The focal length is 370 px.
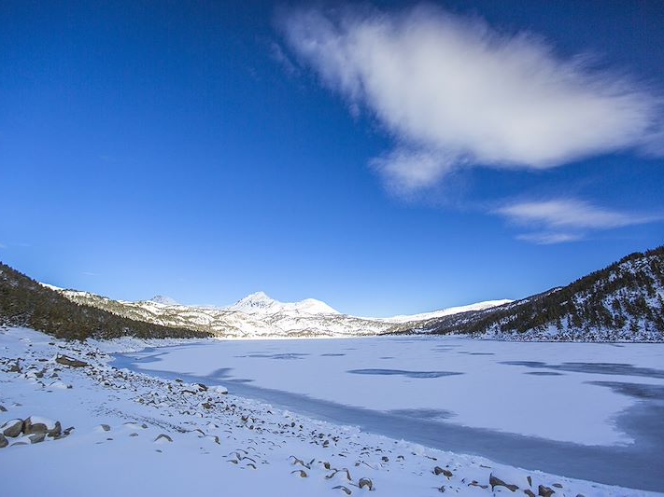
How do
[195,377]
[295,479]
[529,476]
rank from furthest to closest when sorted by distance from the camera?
[195,377], [529,476], [295,479]

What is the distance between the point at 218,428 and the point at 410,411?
23.9 feet

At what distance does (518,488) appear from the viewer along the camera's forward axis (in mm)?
6189

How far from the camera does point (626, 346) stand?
39.6 metres

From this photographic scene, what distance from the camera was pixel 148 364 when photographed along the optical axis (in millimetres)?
27465

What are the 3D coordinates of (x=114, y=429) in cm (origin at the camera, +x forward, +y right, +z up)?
(620, -375, -311)

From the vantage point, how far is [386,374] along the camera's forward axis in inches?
898

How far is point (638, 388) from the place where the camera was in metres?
15.9

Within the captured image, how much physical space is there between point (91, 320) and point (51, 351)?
23.1 meters

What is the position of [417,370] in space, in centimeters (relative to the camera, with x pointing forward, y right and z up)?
(2442, 557, -800)

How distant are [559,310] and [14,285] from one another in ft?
249

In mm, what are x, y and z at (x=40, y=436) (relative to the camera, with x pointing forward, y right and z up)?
(5239, -4274, -2762)

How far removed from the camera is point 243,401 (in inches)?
540

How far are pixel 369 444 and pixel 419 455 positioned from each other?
49.3 inches

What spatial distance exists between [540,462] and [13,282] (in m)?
51.9

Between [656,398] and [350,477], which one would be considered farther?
[656,398]

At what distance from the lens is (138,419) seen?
24.9 ft

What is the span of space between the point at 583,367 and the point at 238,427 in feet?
73.7

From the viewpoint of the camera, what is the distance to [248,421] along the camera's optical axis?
1024 centimetres

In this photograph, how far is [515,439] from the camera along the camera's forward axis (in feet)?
32.1

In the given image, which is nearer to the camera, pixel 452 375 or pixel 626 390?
pixel 626 390

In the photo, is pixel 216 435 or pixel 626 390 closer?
pixel 216 435

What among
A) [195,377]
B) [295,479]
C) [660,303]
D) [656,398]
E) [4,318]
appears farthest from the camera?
[660,303]
